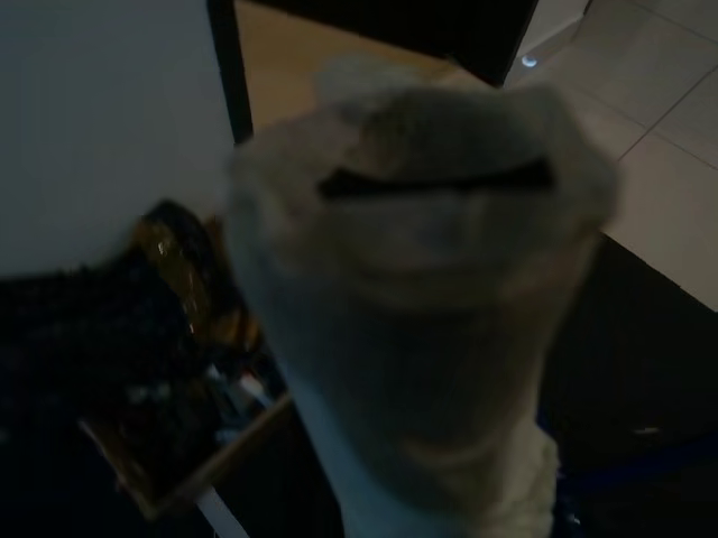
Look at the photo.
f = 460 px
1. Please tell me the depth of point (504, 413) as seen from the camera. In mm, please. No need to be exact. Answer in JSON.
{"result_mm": 87}
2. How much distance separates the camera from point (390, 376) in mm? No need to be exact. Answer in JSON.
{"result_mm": 78}
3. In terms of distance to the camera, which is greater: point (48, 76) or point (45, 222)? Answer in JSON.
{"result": "point (45, 222)"}
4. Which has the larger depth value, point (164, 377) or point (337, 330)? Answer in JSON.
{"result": "point (164, 377)"}
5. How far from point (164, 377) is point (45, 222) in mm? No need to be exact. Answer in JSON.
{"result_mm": 161}
